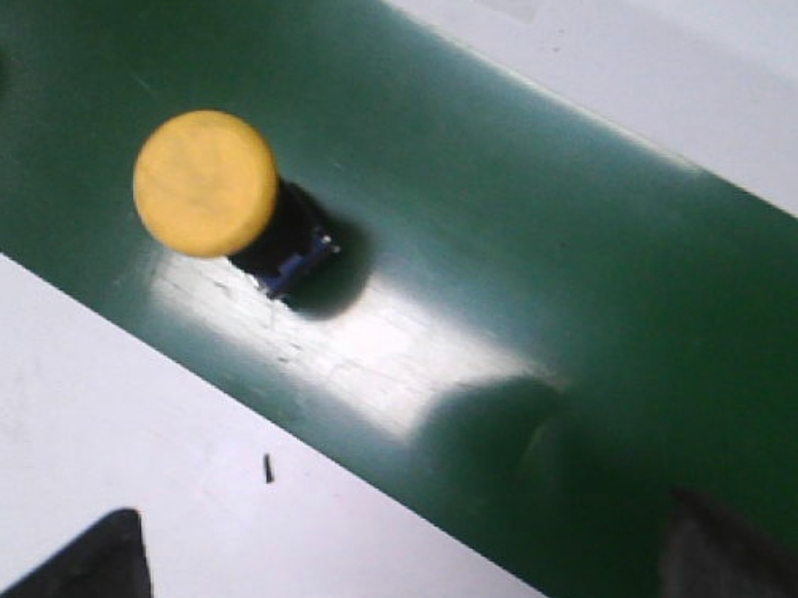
Q1. how much to nudge the hand left or right for the yellow button near (205, 175)
Answer in a sentence.
A1. The TCP must translate sideways to align with the yellow button near (205, 175), by 0.048m to the left.

Q2. Still short of the yellow button near (205, 175) after the jaws advance 0.2m straight ahead?
A2. no

Q3. in the cam frame, jaws up or down toward the yellow button near (205, 175)
Answer in a sentence.
A3. From the wrist cam's viewpoint, getting the tool on the yellow button near (205, 175) means going up.

